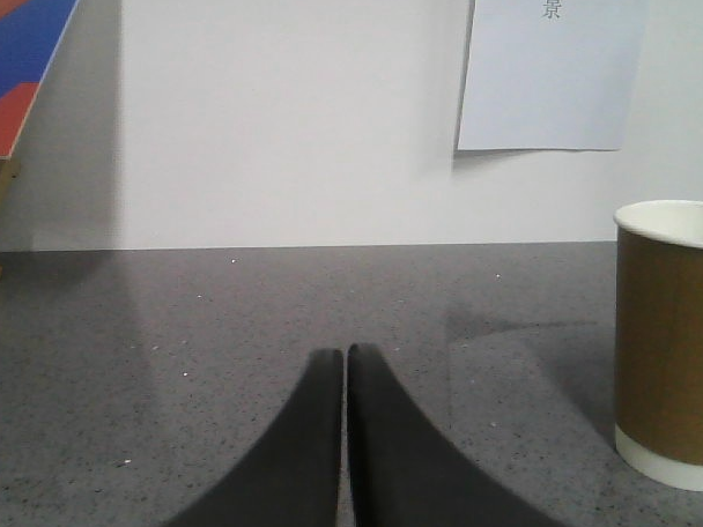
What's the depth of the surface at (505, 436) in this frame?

13.4 inches

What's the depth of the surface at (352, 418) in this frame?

4.0 inches

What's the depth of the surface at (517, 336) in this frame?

18.3 inches

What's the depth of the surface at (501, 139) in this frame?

26.0 inches

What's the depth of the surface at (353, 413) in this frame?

3.9 inches

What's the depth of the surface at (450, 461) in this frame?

3.0 inches

